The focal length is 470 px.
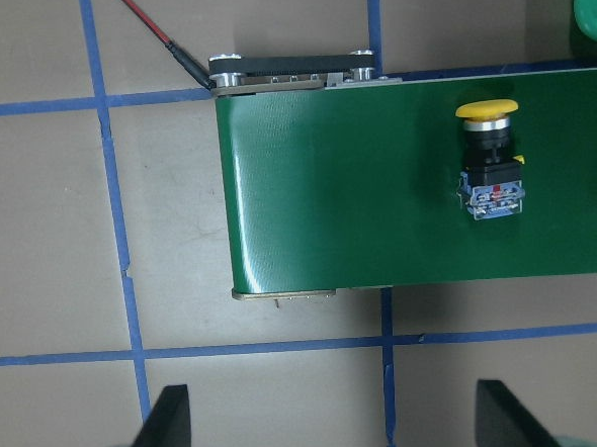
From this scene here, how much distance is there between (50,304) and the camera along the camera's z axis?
0.444 m

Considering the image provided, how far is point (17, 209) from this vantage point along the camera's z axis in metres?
0.426

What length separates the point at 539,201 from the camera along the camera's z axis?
34.7 centimetres

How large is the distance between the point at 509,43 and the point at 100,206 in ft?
1.249

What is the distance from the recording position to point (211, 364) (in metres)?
0.454

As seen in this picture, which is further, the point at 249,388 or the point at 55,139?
the point at 249,388

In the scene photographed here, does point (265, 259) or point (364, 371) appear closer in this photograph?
point (265, 259)

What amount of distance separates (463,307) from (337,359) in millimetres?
128

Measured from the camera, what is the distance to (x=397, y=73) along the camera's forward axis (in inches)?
15.65

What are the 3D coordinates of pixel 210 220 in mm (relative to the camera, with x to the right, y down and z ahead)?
(-80, -2, 426)

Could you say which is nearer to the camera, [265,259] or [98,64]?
[265,259]

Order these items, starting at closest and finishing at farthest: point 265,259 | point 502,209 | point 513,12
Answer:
point 502,209
point 265,259
point 513,12

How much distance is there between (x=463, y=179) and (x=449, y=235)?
0.141 ft

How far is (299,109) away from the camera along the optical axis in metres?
0.335

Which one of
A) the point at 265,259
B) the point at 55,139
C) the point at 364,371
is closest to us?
the point at 265,259

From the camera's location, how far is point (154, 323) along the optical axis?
44.6 centimetres

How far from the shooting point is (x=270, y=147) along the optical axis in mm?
341

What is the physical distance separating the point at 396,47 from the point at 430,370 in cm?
29.8

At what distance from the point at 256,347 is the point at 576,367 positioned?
306mm

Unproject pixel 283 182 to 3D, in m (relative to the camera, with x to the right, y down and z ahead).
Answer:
(-0.011, -0.030, 0.346)

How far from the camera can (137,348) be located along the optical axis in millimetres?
452

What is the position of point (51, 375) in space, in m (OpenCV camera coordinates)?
(-0.244, 0.150, 0.459)
